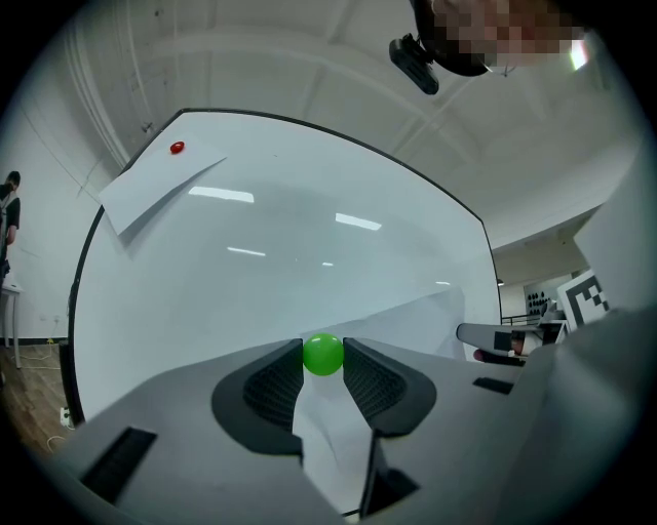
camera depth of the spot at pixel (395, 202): 0.315 m
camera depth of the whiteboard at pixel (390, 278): 0.250 m
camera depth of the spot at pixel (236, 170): 0.209 m
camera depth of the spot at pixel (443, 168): 1.818 m
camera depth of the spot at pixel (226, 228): 0.183 m
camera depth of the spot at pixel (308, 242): 0.217 m
